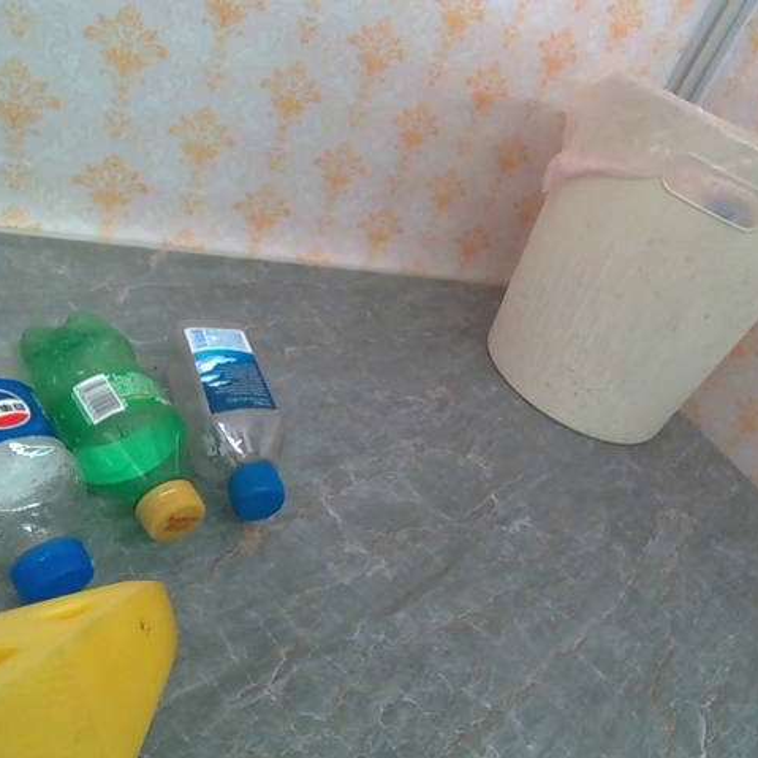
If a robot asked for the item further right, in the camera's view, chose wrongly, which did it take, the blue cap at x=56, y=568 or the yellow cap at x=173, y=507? the blue cap
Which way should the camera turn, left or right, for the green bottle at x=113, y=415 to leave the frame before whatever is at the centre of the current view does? right
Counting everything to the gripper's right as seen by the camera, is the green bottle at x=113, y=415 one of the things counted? no
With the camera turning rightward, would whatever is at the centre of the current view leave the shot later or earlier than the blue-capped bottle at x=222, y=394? later
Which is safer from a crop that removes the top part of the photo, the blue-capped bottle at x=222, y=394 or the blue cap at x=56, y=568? the blue cap
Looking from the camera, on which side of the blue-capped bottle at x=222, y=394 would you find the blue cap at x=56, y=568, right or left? left
